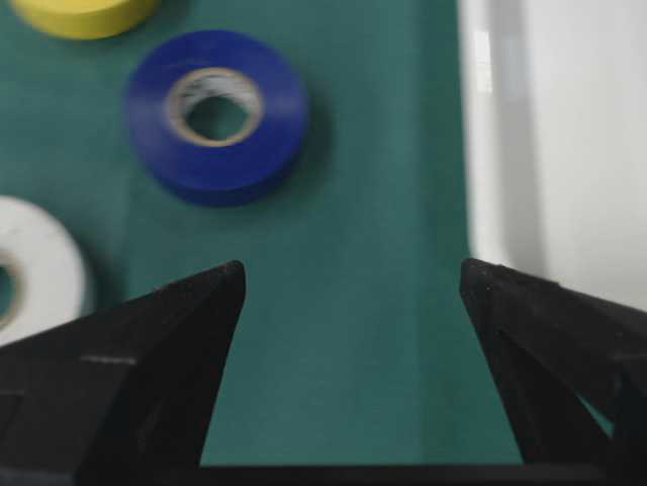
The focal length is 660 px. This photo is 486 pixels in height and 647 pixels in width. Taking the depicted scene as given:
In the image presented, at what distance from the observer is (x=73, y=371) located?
81mm

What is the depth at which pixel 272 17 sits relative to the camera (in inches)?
12.14

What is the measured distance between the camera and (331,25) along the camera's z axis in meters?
0.309

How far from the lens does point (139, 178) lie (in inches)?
10.98

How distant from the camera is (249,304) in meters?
0.264

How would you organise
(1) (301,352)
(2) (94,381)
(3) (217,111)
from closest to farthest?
(2) (94,381) → (1) (301,352) → (3) (217,111)

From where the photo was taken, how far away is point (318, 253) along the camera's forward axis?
0.273 m

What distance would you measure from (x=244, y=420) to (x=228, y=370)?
0.020 m

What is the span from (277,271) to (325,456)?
0.075 metres

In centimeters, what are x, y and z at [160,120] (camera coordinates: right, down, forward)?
(-6.5, -5.3, 26.7)

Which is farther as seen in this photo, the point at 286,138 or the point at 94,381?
the point at 286,138

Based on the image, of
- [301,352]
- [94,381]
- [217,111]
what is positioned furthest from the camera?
[217,111]

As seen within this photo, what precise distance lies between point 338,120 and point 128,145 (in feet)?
0.301

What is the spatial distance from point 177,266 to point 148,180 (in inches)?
1.60

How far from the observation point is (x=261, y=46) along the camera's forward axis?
281 millimetres

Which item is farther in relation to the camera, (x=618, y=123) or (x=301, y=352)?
(x=618, y=123)

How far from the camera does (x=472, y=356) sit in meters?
0.263

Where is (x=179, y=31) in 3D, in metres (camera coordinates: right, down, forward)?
(-0.064, -0.102, 0.303)

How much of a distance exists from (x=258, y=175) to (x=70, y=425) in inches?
7.76

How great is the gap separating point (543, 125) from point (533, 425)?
20.1 centimetres

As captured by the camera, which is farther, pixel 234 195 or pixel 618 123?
pixel 618 123

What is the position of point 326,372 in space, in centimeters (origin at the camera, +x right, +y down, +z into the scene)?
(0.3, 4.7, 25.8)

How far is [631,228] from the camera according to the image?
0.279m
